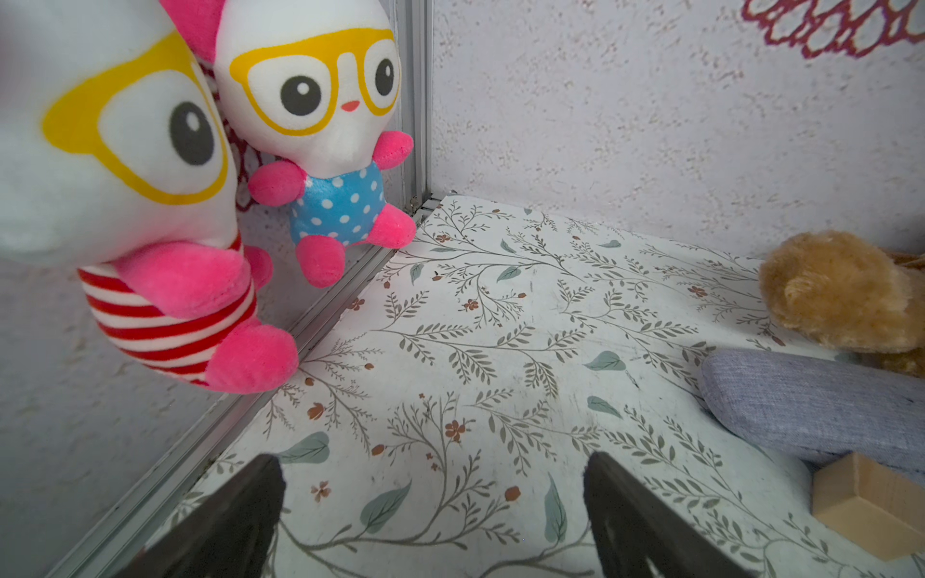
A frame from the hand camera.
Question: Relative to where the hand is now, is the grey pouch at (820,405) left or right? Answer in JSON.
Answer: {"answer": "right"}

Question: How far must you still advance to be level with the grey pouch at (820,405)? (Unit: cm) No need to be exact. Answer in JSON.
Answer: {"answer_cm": 7}

